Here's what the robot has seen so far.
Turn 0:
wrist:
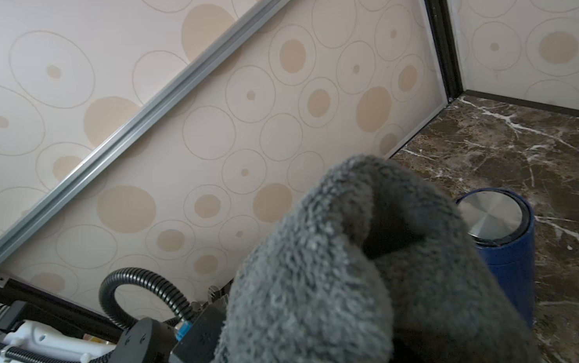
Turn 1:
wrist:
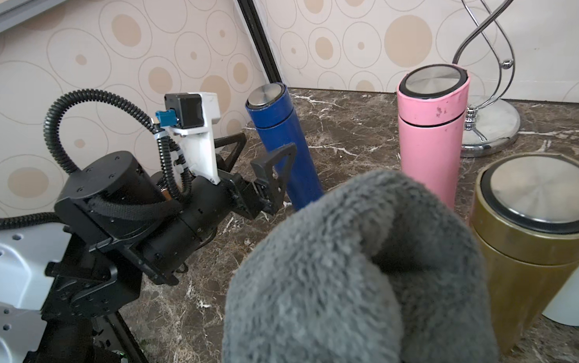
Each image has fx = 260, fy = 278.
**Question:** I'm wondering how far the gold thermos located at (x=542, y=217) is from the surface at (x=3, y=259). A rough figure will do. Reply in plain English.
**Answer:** The Euclidean distance from the surface at (x=3, y=259) to the gold thermos located at (x=542, y=217) measures 36 cm.

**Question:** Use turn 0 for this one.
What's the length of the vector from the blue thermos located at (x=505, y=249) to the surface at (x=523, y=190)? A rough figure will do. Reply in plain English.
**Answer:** As the crow flies, the blue thermos located at (x=505, y=249) to the surface at (x=523, y=190) is 31 cm.

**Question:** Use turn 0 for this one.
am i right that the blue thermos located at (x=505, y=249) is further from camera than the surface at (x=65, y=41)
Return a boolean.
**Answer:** false

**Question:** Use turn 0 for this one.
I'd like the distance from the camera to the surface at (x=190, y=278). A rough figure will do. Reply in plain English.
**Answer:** The camera is separated from the surface at (x=190, y=278) by 66 cm.

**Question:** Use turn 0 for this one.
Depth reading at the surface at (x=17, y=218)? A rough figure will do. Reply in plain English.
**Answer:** Seen from the camera, the surface at (x=17, y=218) lies at a depth of 47 cm.

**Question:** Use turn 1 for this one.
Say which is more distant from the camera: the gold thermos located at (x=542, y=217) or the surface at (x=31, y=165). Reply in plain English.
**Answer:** Comparing the surface at (x=31, y=165) and the gold thermos located at (x=542, y=217), the more distant object is the surface at (x=31, y=165).

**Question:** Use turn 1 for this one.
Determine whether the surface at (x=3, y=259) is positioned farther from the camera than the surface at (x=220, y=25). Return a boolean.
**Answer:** false

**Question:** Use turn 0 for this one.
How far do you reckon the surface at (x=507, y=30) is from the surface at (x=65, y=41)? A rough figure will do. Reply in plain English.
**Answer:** Straight-line distance, the surface at (x=507, y=30) to the surface at (x=65, y=41): 78 cm.

